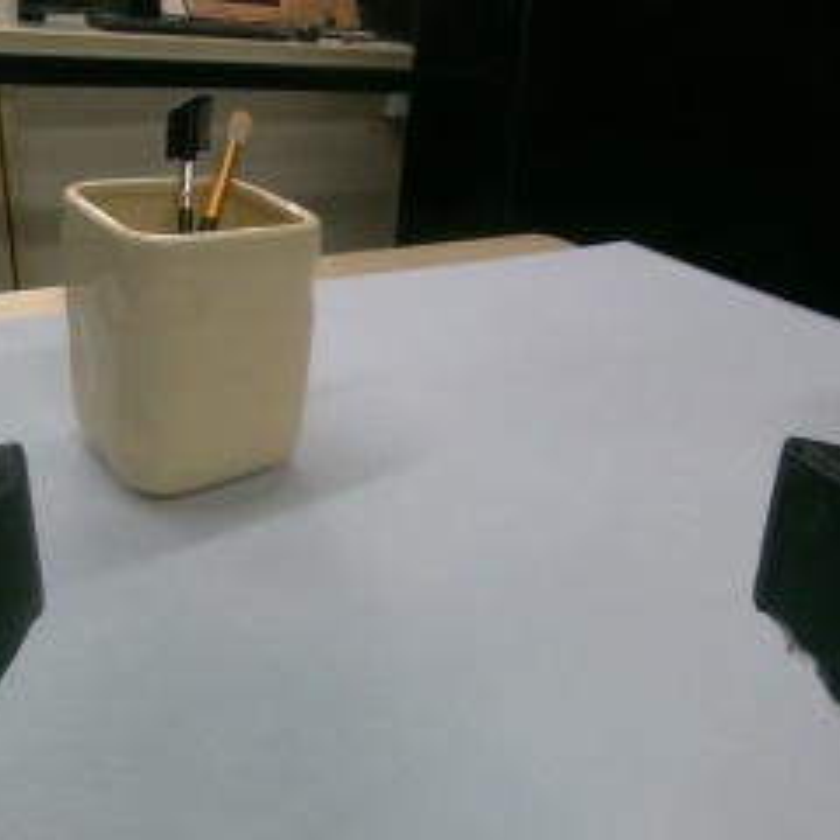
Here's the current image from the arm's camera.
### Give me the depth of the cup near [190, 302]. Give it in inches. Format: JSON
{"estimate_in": 10.3}

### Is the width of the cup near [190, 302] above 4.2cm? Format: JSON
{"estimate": true}

